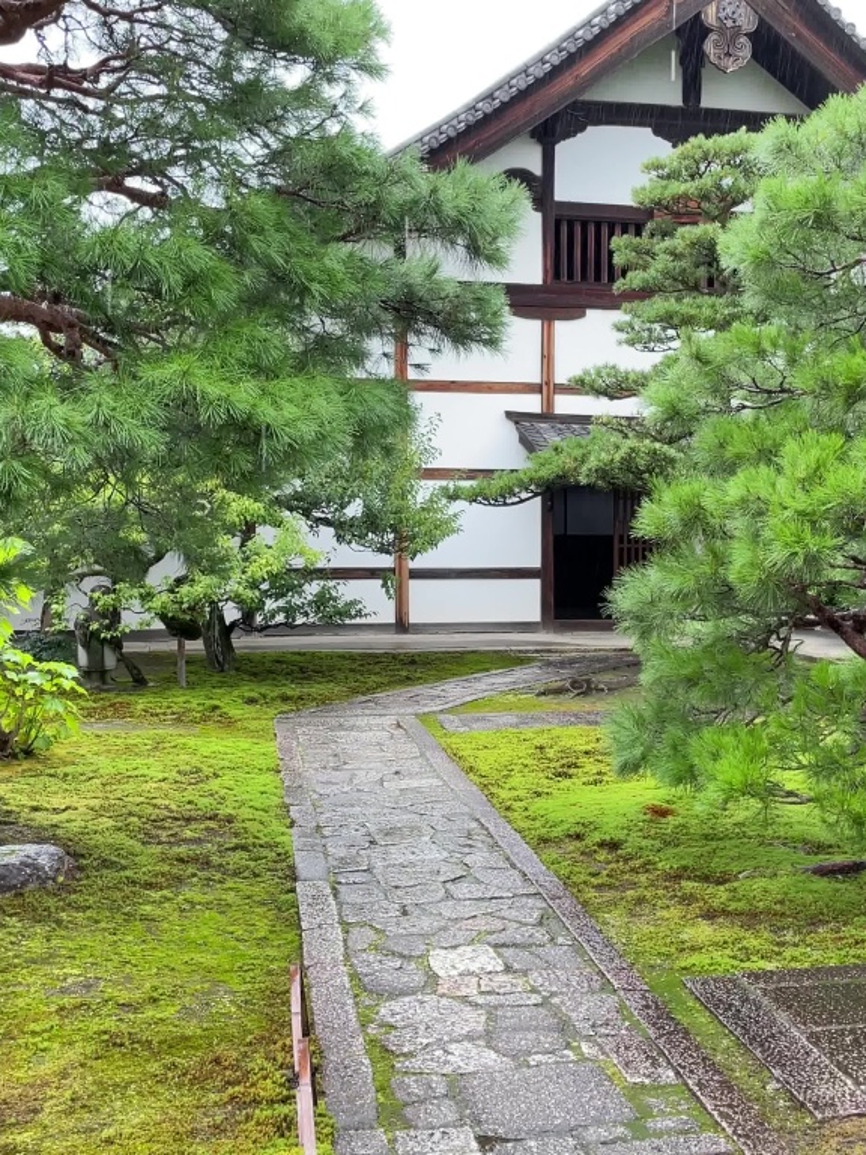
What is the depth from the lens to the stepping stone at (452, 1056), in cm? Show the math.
Opposite edges: (403, 1061), (511, 1061)
True span across the view ≈ 31.3 cm
Span in pixels = 511 - 403 = 108 px
Focal length ≈ 1140 px
Depth = focal length × true span / span in pixels = 1140 × 31.3 / 108 = 330.4 cm
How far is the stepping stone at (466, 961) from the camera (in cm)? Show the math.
Opposite edges: (430, 967), (501, 959)
True span across the view ≈ 25.7 cm
Span in pixels = √((501 - 430)² + (967 - 959)²) = 71 px
Depth = focal length × true span / span in pixels = 1140 × 25.7 / 71 = 412.6 cm
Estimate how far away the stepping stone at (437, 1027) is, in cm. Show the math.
Opposite edges: (379, 1032), (484, 1010)
True span across the view ≈ 33.8 cm
Span in pixels = √((484 - 379)² + (1032 - 1010)²) = 107 px
Depth = focal length × true span / span in pixels = 1140 × 33.8 / 107 = 360.1 cm
